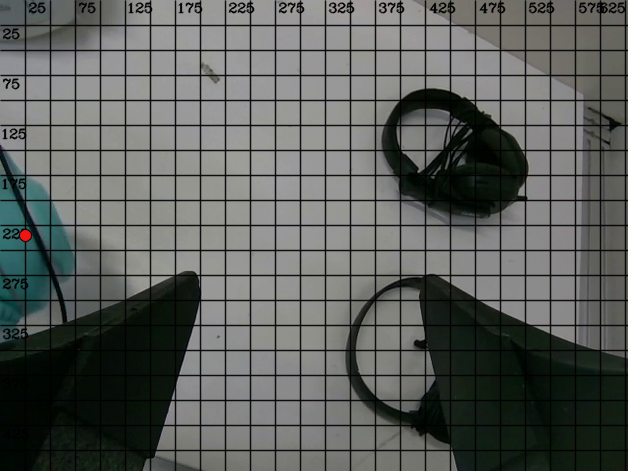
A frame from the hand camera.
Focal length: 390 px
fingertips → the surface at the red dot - 161 millimeters.
